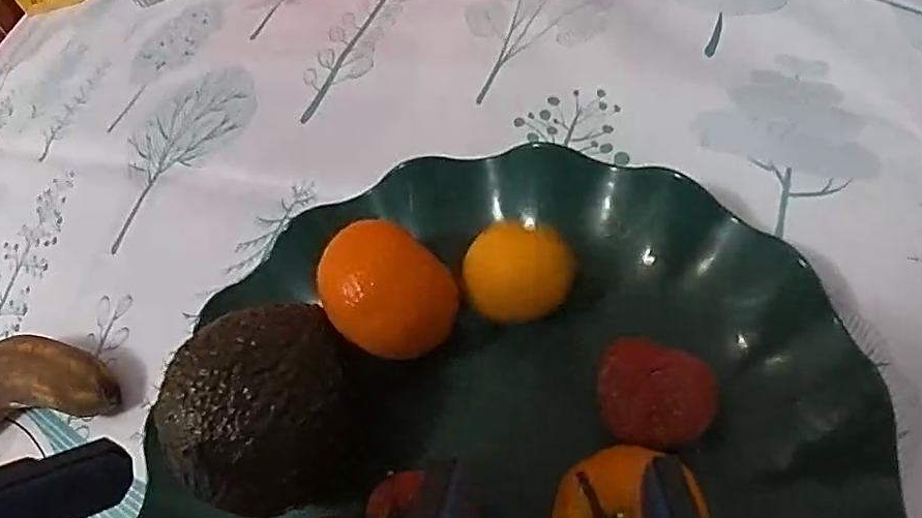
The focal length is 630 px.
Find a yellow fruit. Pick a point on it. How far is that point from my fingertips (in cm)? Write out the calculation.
Where the fingertips would meet: at (558, 482), depth ≈ 12.9 cm
Yellow fruit: at (518, 272), depth ≈ 18.4 cm
Forward = object depth − fingertip depth = 18.4 − 12.9 = 5.5 cm
Right of the fingertips ≈ -1.1 cm
Down from the fingertips ≈ -4.7 cm
Straight-line distance = √(forward² + right² + down²) = √(5.5² + (-1.1)² + (-4.7)²) = 7.3 cm
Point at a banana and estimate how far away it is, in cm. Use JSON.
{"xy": [12, 374], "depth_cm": 21.1}
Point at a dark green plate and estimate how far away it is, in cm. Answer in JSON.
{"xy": [795, 467], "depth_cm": 16.1}
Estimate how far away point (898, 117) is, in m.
0.224
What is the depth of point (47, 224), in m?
0.298
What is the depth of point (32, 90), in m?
0.391
